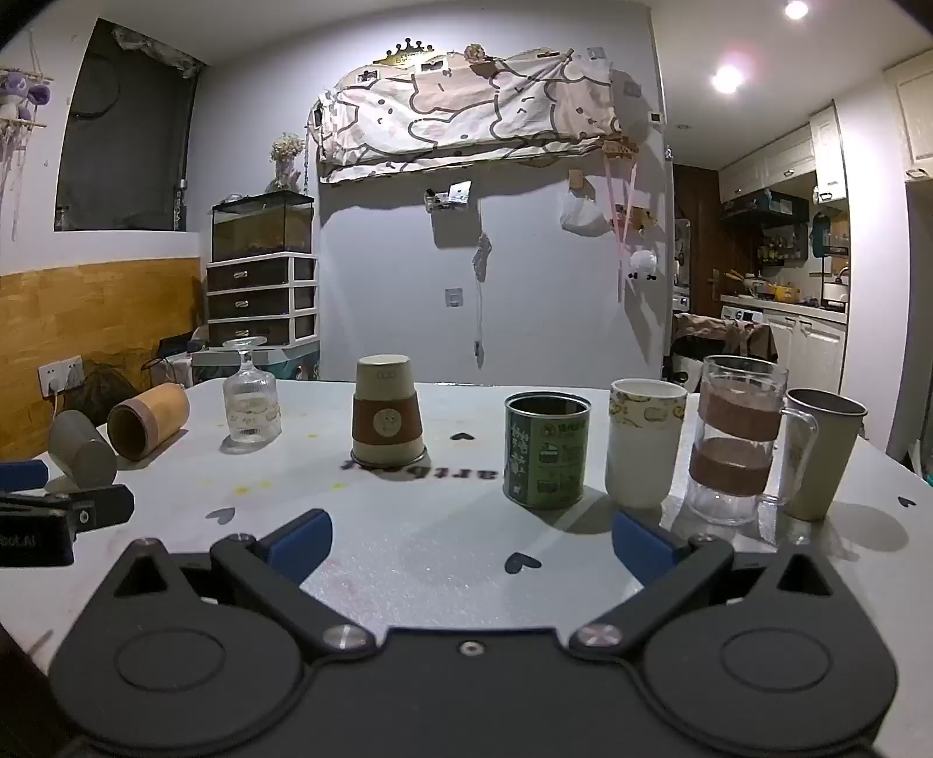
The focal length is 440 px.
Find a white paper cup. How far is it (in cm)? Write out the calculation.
Pixel: (386, 417)
Edge pixels: (387, 354), (389, 467)
Size in pixels = √((389 − 387)² + (467 − 354)²) = 113 px
Actual size ≈ 11.2 cm
Depth = focal length × actual size / size in pixels = 440 × 11.2 / 113 = 43.6 cm
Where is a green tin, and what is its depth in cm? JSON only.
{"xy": [546, 424], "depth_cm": 32.9}
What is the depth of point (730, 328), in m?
1.246
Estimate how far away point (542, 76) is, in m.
1.037
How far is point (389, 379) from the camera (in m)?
0.416
